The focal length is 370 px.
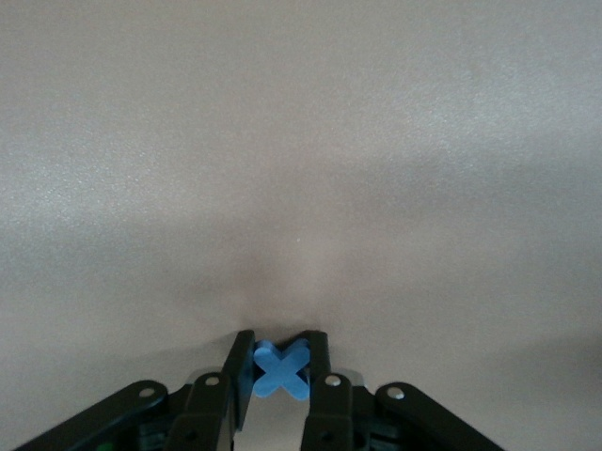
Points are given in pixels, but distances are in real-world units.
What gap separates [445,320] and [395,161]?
0.240 feet

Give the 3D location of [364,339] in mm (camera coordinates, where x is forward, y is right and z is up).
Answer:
(158, 26, -48)

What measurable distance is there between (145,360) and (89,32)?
13.5 cm

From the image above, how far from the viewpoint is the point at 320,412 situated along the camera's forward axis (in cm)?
9.9

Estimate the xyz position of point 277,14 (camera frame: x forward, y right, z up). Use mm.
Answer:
(143, -10, 85)

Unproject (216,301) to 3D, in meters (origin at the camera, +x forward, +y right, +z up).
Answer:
(0.154, -0.037, -0.030)

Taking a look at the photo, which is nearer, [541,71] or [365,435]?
[365,435]

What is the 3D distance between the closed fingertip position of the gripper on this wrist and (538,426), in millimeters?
122

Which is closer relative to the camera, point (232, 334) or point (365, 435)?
point (365, 435)

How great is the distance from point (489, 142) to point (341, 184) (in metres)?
0.065

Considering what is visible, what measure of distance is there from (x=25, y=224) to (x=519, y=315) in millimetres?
213

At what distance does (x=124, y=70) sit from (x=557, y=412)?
240mm

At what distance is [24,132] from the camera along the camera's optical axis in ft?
0.471

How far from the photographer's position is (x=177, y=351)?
0.510ft

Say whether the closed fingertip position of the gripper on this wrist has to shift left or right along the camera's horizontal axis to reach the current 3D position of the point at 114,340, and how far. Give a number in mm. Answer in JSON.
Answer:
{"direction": "left", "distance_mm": 70}

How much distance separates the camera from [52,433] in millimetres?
93

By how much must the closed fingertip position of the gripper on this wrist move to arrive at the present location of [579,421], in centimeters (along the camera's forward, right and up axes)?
(0.3, 13.8, -2.7)

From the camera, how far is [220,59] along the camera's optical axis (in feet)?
0.471

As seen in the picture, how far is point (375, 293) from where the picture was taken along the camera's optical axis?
0.513ft

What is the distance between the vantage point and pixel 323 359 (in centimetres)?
13.4

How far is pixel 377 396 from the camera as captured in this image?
0.357 ft

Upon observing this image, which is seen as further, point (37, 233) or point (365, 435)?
point (37, 233)

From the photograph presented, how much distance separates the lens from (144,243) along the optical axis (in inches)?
5.91

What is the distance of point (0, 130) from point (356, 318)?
0.535 ft

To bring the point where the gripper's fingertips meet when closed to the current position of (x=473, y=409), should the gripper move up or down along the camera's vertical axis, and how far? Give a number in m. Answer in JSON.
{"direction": "down", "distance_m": 0.020}
